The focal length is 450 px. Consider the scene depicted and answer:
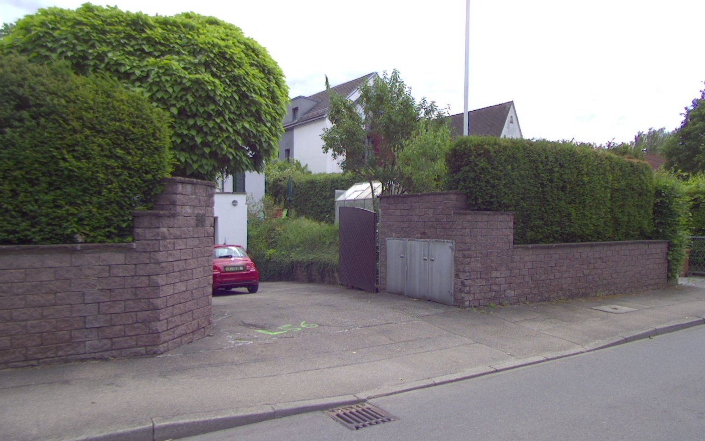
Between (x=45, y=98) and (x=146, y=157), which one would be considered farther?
(x=146, y=157)

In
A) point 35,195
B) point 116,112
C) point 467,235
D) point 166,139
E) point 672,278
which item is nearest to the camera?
point 35,195

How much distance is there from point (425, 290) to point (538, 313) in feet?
7.18

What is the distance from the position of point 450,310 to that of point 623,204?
6809mm

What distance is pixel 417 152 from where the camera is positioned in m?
9.85

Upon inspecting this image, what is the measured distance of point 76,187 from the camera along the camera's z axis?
187 inches

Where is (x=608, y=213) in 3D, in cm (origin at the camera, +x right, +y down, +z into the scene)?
(615, -15, 1130)

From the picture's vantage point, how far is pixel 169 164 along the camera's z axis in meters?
5.18

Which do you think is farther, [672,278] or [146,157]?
[672,278]

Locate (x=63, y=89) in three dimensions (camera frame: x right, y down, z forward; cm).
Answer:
(-309, -134, 464)

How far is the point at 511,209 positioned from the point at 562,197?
1591mm

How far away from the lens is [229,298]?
864cm

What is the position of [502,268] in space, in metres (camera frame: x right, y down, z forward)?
(2.91, 0.90, 8.97)

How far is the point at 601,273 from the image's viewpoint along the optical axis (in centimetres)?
1090

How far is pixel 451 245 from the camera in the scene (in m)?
8.70

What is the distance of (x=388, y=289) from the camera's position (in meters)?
9.50

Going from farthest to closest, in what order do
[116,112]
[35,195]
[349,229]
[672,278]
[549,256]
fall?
[672,278] > [349,229] > [549,256] > [116,112] > [35,195]

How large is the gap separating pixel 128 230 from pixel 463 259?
19.3 ft

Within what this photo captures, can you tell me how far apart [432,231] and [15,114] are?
7013mm

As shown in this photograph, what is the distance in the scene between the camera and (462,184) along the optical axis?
8.96 m

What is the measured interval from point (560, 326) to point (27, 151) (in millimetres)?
7472

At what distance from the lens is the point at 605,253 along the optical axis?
10992 millimetres

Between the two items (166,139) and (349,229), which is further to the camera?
(349,229)
